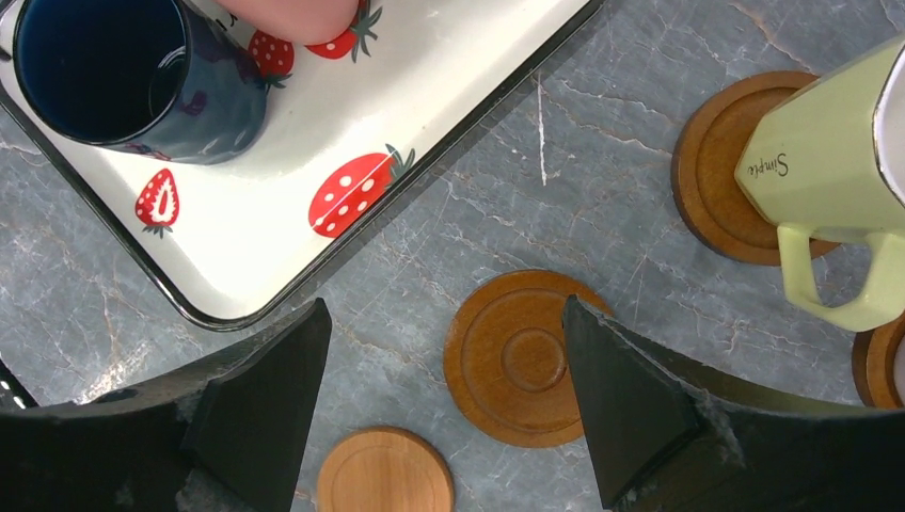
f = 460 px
How far are you from the pink cup at (306, 21)? Measure from the fingertips.
189 millimetres.
Along the approach axis only, how far from the fingertips to the navy blue cup at (142, 84)?
186 millimetres.
By how much, and which way, is the brown coaster at (504, 357) off to the side of the gripper?
35 millimetres right.
remaining fingertip advance to the brown coaster at (504, 357)?
50 millimetres.
